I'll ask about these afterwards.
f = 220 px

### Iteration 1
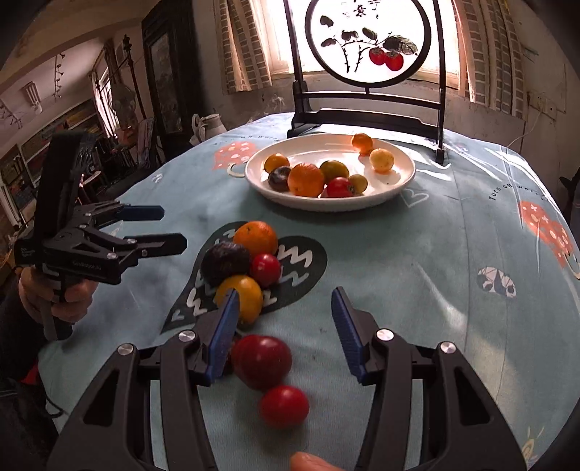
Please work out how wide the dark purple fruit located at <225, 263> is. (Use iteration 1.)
About 27 millimetres.


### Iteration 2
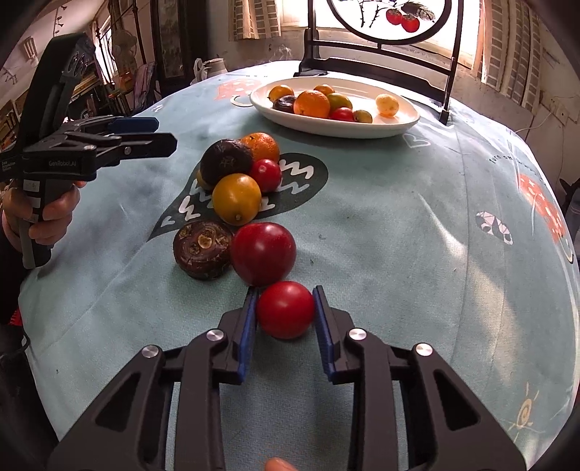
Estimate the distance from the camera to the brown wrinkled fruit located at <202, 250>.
About 135 millimetres.

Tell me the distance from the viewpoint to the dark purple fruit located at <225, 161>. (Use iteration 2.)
About 153 millimetres.

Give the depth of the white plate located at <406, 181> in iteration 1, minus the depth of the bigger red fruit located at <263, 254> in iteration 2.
117 millimetres.

